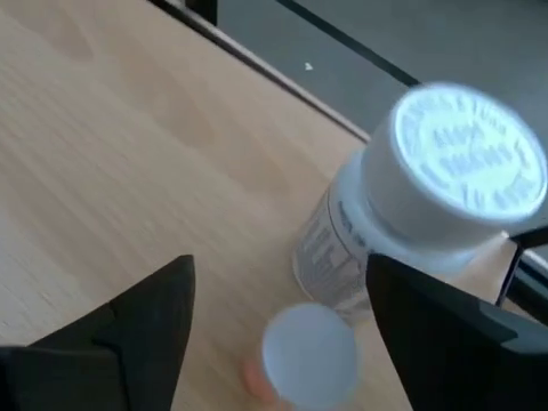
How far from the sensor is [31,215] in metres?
0.156

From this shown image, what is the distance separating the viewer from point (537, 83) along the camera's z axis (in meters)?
1.745

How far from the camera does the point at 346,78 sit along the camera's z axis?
5.194ft

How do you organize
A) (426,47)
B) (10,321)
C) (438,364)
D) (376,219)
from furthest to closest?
(426,47) → (10,321) → (376,219) → (438,364)

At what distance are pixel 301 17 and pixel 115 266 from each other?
5.914 feet

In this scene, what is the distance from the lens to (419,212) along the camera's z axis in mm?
91

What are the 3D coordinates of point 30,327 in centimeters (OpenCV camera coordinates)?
(-9.4, 4.7, 13.6)

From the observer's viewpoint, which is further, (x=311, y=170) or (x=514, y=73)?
(x=514, y=73)

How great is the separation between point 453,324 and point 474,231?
28mm

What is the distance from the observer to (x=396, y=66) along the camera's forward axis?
1.649 meters

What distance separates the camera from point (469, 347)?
0.066 metres

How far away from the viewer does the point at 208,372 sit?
0.140 metres

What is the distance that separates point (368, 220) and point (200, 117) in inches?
4.84

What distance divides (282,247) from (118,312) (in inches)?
4.22

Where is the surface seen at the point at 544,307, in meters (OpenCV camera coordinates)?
(0.156, 0.059, 0.222)

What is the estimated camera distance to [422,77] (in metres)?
1.631

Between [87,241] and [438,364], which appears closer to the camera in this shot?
[438,364]
